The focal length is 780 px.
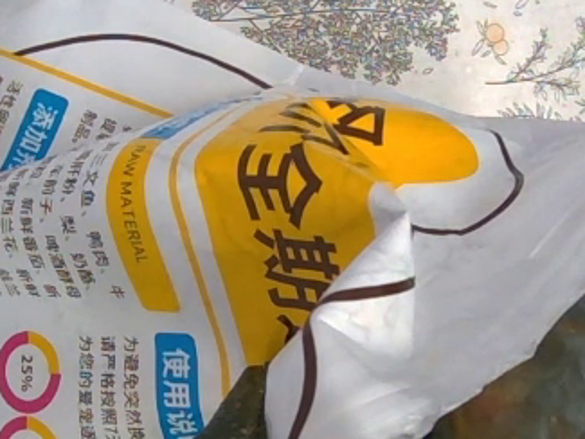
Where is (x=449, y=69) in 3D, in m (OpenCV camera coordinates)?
(0.079, -0.075, 0.396)

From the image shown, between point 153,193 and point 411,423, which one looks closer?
point 411,423

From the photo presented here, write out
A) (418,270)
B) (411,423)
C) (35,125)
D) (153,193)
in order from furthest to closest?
(35,125)
(153,193)
(418,270)
(411,423)

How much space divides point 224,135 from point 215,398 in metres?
0.049

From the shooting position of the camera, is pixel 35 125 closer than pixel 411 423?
No

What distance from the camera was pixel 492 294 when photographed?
0.368ft

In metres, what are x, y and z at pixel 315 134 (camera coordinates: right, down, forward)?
(0.004, -0.014, 0.134)

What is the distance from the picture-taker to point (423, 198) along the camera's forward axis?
12.9cm

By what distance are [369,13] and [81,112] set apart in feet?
0.759

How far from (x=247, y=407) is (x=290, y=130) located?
0.159 ft

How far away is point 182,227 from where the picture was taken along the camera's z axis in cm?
14.1

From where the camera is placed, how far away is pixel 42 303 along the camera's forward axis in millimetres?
162

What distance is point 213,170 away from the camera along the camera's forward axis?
0.137 m

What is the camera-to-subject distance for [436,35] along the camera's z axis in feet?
1.293

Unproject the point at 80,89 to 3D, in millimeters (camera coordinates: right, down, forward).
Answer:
(-51, -31, 189)

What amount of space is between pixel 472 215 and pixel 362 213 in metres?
0.019

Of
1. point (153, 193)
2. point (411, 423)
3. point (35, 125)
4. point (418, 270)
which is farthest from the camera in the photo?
point (35, 125)

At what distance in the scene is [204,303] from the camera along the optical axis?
143 mm

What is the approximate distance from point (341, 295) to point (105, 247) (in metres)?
0.064

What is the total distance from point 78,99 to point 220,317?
2.95 inches

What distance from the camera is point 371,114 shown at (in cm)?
14.4

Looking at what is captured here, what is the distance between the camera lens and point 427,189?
0.131 meters

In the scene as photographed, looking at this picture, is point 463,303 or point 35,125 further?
point 35,125
